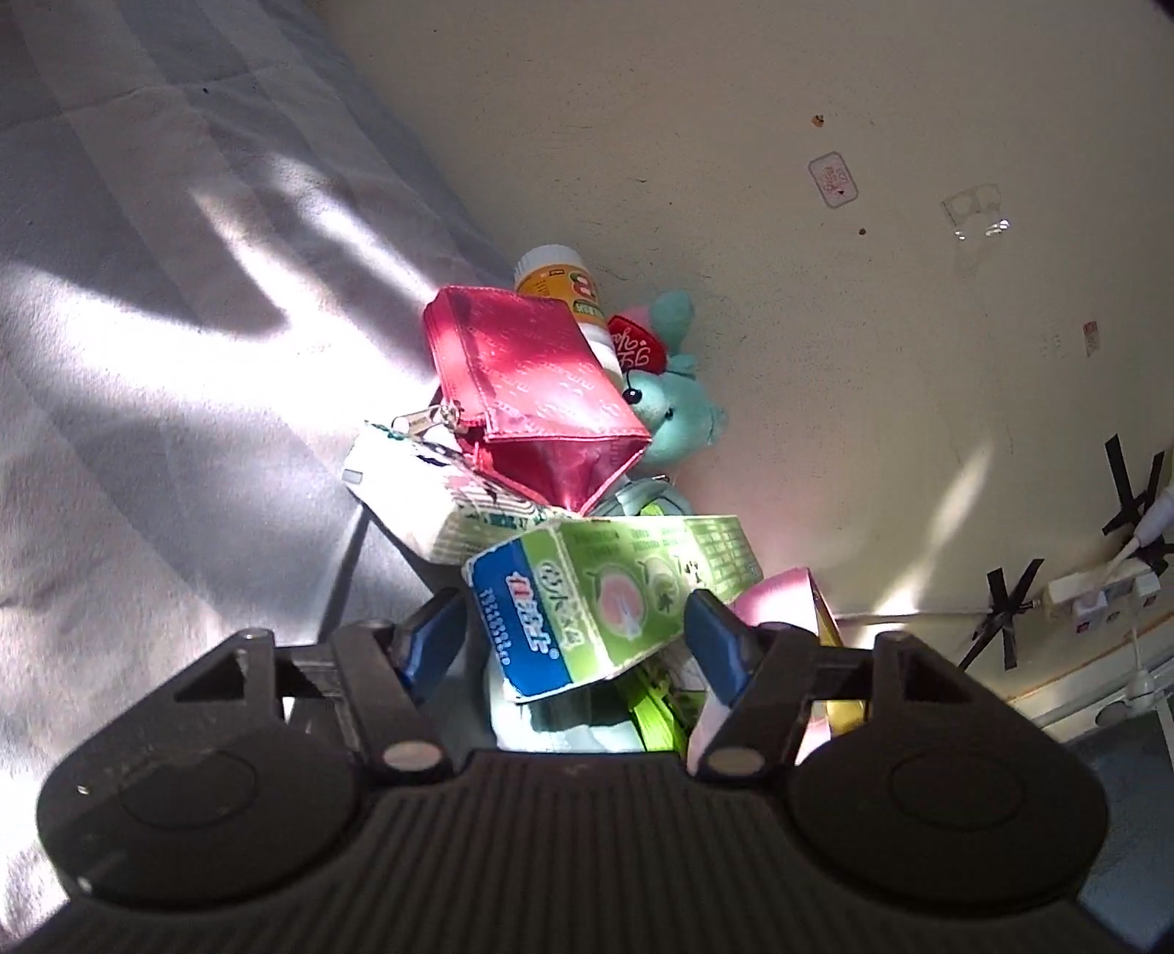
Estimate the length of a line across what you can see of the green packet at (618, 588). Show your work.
Actual span ≈ 3.8 cm
Edge pixels: (589, 519), (647, 656)
Span in pixels = sqrt((647 - 589)^2 + (656 - 519)^2) = 149 px
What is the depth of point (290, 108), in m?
0.203
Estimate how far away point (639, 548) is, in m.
0.159
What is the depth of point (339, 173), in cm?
22.3
